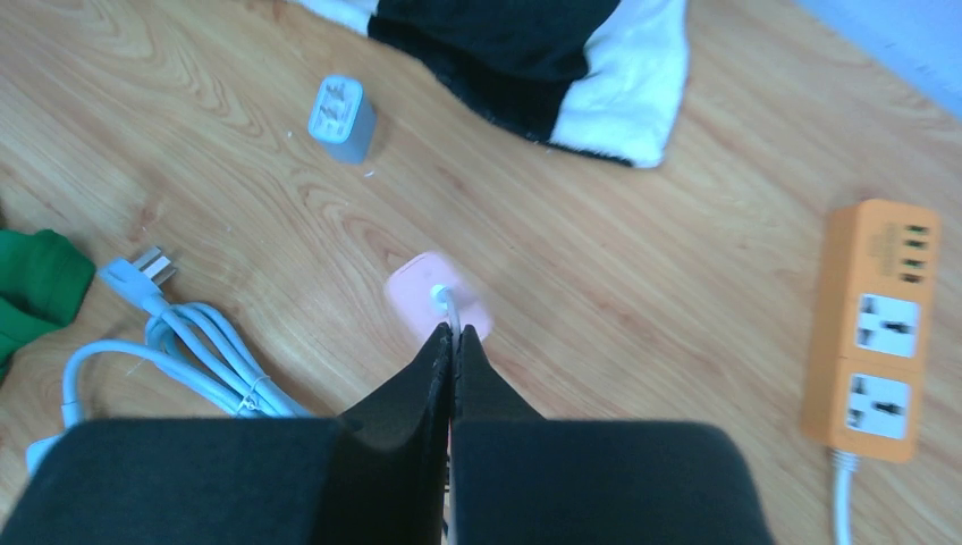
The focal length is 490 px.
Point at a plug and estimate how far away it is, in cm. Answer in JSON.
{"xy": [135, 278], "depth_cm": 30.0}
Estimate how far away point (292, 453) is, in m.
0.03
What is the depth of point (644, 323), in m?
0.33
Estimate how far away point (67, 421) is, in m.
0.30
